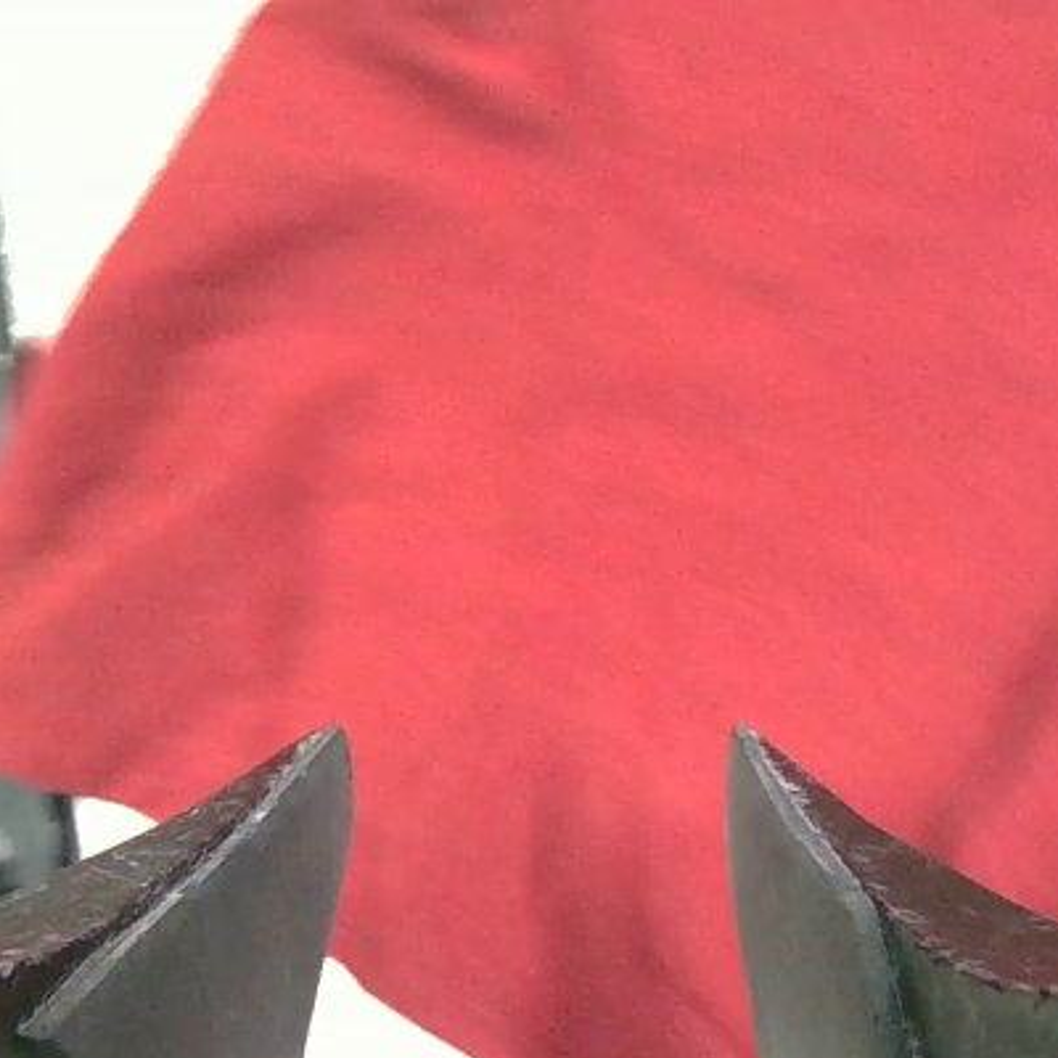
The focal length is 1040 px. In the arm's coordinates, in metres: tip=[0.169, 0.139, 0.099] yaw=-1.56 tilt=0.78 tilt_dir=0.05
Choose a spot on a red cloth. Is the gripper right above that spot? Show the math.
Red cloth: pixel (567, 390)
Spot straight below the gripper: (564, 670)
Gap right in the picture ≈ 0.001 m
Gap up in the picture ≈ 0.063 m
Picture right, in the arm's axes = (cos(yaw), sin(yaw)) = (cos(-1.56), sin(-1.56)) = (0.011, -1.000)
Picture up, in the arm's axes = (-sin(yaw), cos(yaw)) = (1.000, 0.011)
Move = gap right × picture right + gap up × picture up = 0.001 × (0.011, -1.000) + 0.063 × (1.000, 0.011) = (0.063, 0.000) m
Goal = tip + move = (0.169, 0.139) + (0.063, 0.000) = (0.232, 0.139) m
Distance to move = √(0.063² + 0.000²) = 0.063 m
Lined up (within 0.02 m)? 0.063 ≥ 0.02, so no
